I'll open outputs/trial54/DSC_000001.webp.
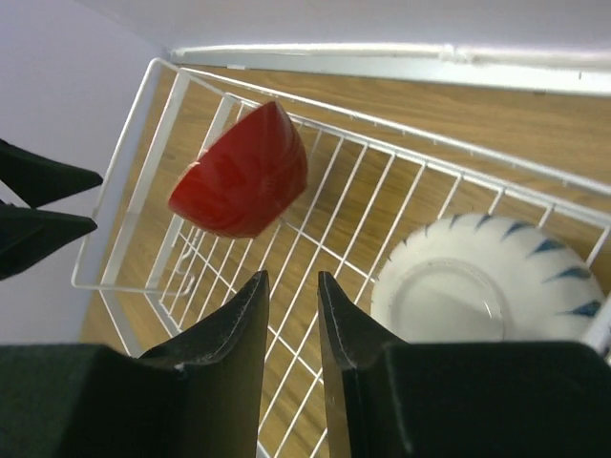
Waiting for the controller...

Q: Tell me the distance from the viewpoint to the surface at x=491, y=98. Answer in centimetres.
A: 26.9 cm
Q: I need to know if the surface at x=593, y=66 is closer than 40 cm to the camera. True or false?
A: True
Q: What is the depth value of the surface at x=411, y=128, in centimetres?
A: 30.4 cm
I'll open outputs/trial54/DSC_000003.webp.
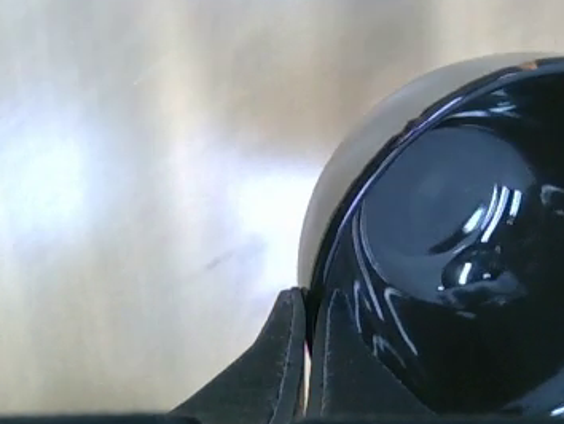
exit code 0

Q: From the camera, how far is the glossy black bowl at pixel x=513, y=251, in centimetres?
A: 19.8 cm
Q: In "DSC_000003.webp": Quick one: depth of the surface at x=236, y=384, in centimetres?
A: 9.1 cm
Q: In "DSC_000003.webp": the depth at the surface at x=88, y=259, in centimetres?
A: 31.2 cm
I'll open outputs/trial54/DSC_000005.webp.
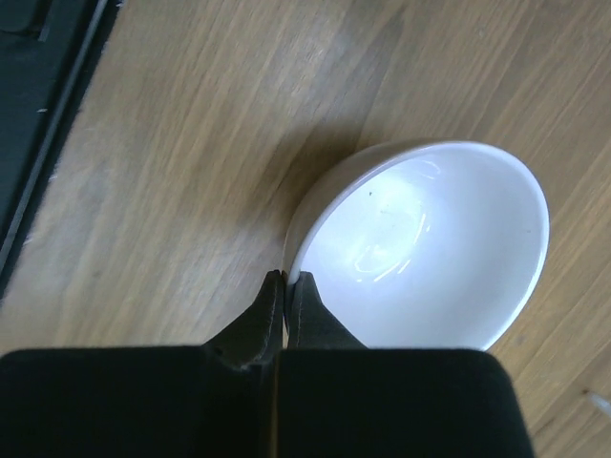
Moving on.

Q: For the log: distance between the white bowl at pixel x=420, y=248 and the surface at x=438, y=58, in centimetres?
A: 9.6 cm
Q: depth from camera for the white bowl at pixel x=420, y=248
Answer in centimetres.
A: 19.7 cm
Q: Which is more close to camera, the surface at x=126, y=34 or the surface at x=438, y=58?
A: The surface at x=126, y=34
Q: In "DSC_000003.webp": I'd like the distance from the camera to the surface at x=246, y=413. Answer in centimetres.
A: 7.9 cm
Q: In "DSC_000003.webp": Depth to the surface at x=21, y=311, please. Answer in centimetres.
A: 31.6 cm
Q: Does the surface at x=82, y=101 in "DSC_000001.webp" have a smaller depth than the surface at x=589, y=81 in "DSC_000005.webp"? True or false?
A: False
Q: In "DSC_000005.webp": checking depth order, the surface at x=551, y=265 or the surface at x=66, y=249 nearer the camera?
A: The surface at x=66, y=249
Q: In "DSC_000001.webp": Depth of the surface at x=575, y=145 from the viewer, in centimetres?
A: 22.8 cm
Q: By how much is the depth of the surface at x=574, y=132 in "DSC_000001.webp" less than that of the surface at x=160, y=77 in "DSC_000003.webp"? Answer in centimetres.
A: 6.0 cm
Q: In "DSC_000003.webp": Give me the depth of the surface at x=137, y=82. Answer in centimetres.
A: 28.9 cm
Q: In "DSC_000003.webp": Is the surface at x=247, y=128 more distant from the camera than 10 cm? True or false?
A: True
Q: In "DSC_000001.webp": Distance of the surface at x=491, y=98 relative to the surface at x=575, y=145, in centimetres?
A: 6.8 cm
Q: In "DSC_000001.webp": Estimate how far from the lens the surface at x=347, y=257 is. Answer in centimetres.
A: 33.2 cm
